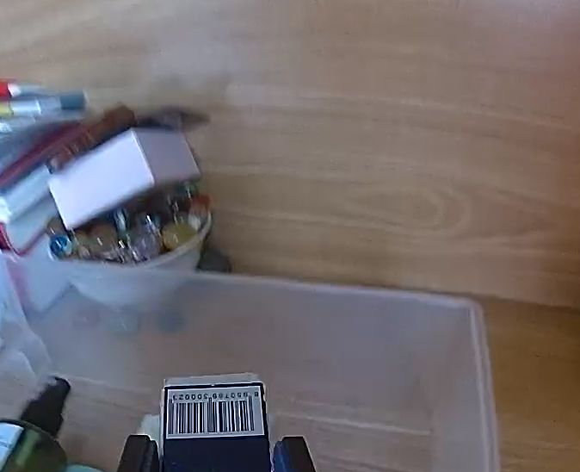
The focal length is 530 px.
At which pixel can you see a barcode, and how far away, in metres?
(215, 414), 0.124 metres

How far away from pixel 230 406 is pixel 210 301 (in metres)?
0.130

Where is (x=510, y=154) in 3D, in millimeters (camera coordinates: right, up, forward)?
(137, 54, 309)

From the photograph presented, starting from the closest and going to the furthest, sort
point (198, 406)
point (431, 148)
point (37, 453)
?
point (198, 406) < point (37, 453) < point (431, 148)

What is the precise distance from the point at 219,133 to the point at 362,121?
0.095 metres

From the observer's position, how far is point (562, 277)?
1.099 feet

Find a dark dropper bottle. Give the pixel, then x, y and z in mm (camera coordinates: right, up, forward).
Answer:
(15,468), at (-114, -95, 185)

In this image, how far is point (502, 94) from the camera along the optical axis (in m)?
0.294

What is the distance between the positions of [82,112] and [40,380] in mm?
186

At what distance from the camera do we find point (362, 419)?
26.1 centimetres

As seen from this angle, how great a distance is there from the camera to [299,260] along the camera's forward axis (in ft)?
1.249

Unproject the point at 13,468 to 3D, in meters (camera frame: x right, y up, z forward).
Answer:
(-0.114, -0.095, 0.184)

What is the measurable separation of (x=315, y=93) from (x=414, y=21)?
77mm

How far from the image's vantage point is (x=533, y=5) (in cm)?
26.4

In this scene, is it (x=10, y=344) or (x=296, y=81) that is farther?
(x=296, y=81)

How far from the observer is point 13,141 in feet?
0.943

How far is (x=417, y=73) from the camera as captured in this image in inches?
11.95

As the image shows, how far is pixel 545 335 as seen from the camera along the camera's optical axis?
32.1 centimetres

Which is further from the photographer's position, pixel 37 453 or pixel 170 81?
pixel 170 81
